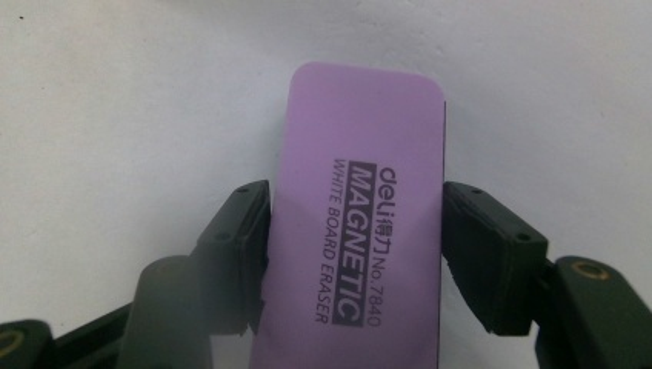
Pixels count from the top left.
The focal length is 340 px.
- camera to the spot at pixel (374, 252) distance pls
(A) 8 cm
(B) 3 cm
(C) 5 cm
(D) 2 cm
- (A)
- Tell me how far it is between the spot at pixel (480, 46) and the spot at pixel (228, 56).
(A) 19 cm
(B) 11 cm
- (B)
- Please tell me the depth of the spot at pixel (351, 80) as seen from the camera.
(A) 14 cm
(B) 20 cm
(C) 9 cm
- (C)
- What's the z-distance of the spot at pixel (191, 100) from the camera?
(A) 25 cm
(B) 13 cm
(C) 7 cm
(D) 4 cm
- (B)
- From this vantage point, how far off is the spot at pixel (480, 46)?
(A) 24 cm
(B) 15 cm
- (B)
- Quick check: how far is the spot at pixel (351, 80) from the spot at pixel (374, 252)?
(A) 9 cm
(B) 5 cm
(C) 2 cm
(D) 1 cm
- (B)
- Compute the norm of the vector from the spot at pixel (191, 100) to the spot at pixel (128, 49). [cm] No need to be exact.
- 3 cm.
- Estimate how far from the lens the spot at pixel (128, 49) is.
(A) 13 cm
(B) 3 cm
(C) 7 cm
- (A)
